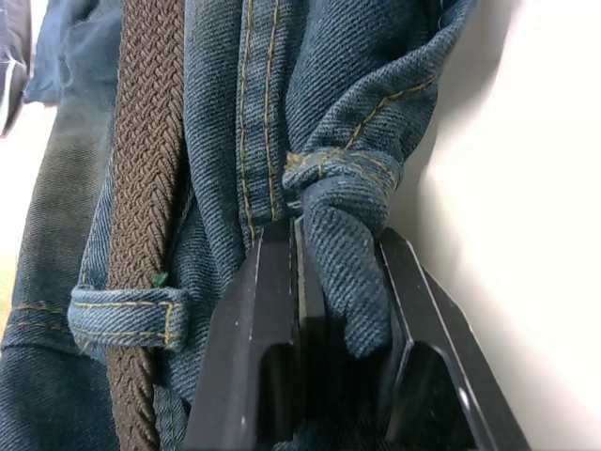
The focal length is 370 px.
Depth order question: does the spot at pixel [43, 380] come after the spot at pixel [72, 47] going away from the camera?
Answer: No.
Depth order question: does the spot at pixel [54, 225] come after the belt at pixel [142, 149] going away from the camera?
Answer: Yes.
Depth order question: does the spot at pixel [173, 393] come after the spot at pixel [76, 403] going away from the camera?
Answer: No.
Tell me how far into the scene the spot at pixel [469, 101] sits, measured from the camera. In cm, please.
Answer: 9.6
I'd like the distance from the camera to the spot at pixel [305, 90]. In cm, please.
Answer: 8.5
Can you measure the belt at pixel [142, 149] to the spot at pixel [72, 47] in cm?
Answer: 12.4
